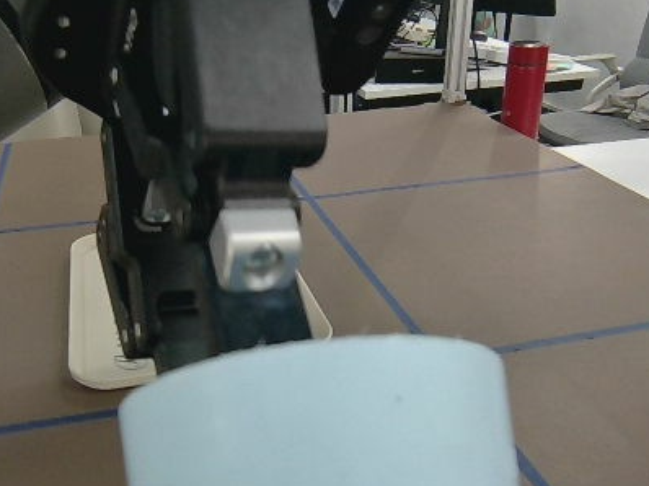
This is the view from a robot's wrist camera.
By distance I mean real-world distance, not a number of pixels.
Euclidean distance pixel (128, 216) to pixel (8, 384):
392 mm
pixel (128, 216) depth value:
265 mm
depth reading for pixel (256, 142):
172 mm
pixel (199, 61) distance from lens:
174 mm
lens-to-pixel (525, 66) distance:
1264 mm
distance from camera to pixel (8, 384):
589 mm
3D dist pixel (600, 431) to pixel (256, 142):
451 mm
